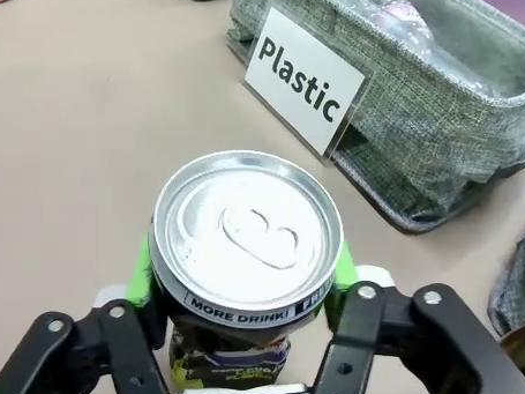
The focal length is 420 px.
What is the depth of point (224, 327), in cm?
10.2
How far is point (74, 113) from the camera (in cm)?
33.3
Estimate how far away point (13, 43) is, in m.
0.406
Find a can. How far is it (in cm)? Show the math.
Position in the image: (246, 233)
Edge pixels: (154, 269), (334, 269)
Span in the image = 334 - 154 = 180 px
Physical span ≈ 4.8 cm
Depth = focal length × physical span / span in the image = 420 × 4.8 / 180 = 11.2 cm
